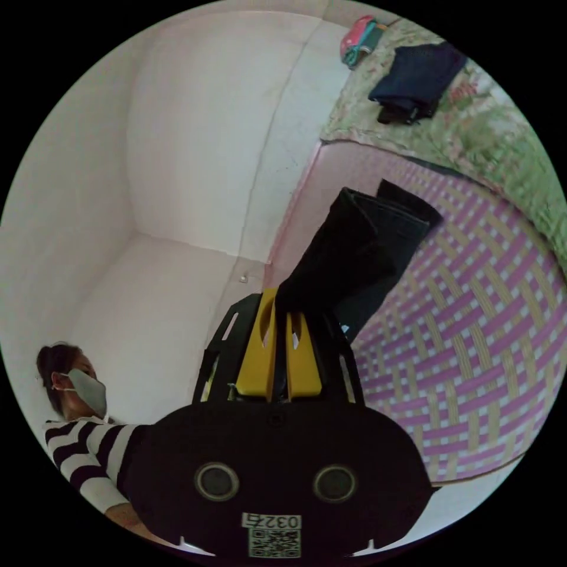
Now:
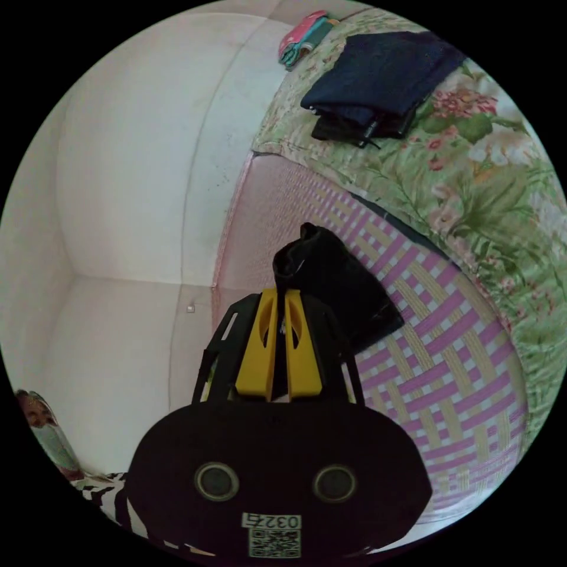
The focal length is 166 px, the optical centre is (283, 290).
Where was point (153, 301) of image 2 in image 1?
[209, 267]
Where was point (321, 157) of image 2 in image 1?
[384, 136]
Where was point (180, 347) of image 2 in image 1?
[226, 311]
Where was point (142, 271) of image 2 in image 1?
[203, 239]
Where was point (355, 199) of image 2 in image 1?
[408, 160]
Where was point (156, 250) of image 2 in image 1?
[221, 221]
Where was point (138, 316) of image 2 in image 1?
[192, 278]
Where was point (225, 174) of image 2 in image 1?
[294, 159]
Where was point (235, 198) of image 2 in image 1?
[302, 182]
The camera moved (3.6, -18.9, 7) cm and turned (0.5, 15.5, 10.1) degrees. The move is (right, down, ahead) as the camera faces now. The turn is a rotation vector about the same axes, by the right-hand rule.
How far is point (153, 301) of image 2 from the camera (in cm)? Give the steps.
In image 1: (209, 267)
Lens distortion: too large to triangulate
Estimated depth ≈ 159.9 cm
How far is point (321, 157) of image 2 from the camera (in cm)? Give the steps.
In image 1: (384, 136)
Lens distortion: too large to triangulate
Estimated depth ≈ 29.0 cm
